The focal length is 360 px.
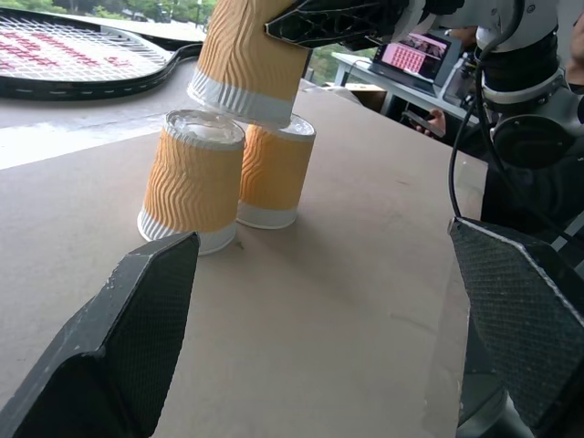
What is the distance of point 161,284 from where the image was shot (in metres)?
0.076

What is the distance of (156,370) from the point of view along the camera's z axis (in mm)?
72

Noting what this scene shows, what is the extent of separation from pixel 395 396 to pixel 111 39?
608 millimetres

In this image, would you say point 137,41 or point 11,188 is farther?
point 137,41

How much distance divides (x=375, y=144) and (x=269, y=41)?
0.390 meters

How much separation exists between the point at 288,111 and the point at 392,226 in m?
0.187

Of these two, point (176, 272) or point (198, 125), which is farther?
point (198, 125)

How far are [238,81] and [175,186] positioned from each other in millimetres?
76

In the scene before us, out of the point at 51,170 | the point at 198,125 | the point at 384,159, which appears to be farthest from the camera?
the point at 384,159

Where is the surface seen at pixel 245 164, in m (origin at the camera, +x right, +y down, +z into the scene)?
(-0.037, -0.043, 0.281)

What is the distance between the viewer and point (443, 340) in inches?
10.13

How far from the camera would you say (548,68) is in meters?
0.311

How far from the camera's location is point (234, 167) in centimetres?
24.0

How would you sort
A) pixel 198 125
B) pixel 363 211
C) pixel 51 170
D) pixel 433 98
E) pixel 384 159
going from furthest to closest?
pixel 433 98 > pixel 384 159 > pixel 363 211 > pixel 51 170 > pixel 198 125

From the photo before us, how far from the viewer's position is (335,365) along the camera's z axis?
0.695 ft

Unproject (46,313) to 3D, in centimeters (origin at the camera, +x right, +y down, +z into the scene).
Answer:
(-12.4, 4.7, 17.9)

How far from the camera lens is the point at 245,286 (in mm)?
241

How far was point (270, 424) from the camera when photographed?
17.1 centimetres

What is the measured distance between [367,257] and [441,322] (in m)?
0.078

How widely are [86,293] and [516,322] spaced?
202 mm

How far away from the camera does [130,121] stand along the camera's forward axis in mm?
381

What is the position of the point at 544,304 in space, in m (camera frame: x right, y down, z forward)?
(0.045, 0.015, 0.064)
